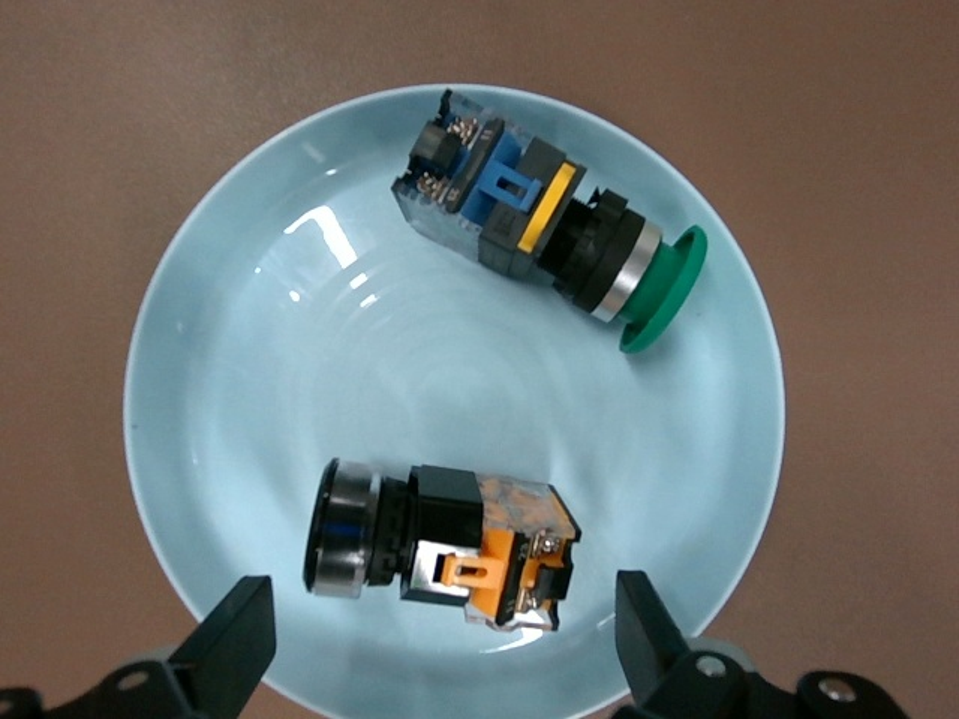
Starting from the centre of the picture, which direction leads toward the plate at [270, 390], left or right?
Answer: left
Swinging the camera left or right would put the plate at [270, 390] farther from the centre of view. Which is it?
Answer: right
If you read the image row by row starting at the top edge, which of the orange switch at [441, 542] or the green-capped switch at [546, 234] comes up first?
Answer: the green-capped switch
